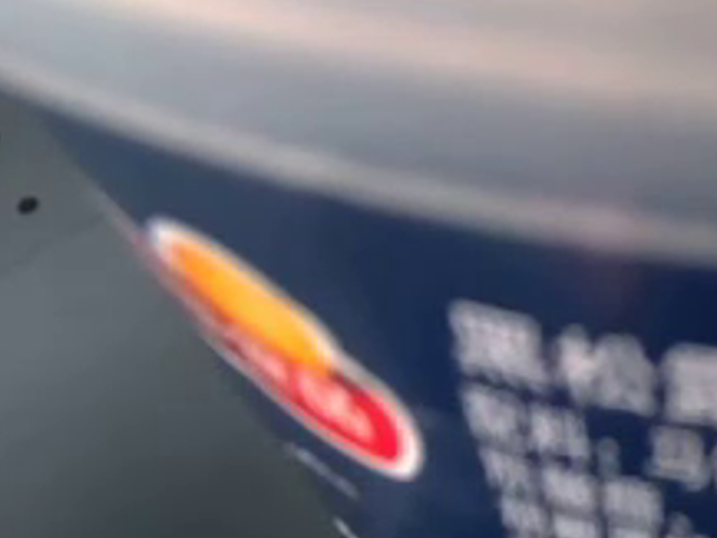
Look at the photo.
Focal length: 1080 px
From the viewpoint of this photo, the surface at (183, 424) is 11 inches away.
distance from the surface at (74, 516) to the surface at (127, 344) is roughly 2 inches
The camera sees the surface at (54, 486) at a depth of 11 inches.
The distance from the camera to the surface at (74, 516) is 11 inches.
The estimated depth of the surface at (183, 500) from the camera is 11 inches.
